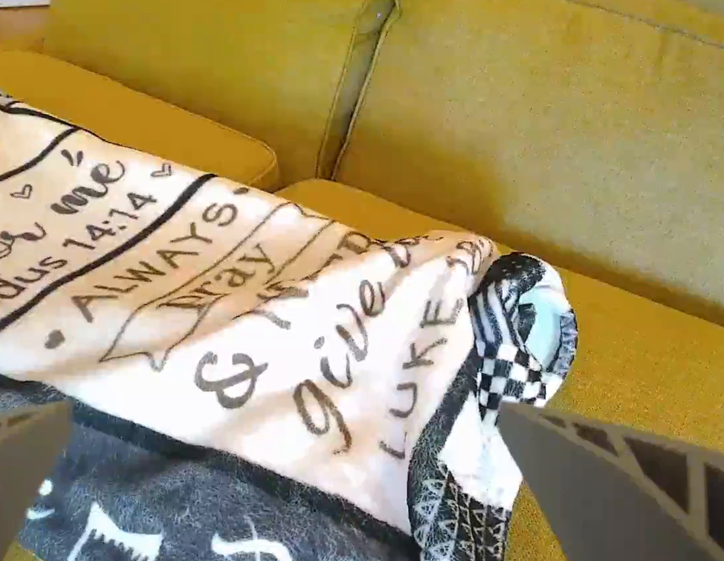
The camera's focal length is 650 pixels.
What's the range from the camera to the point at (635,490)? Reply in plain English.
Roughly 81 millimetres.
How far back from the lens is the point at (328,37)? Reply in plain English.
838 millimetres, roughly.
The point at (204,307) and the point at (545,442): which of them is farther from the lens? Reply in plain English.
The point at (204,307), it's more distant.
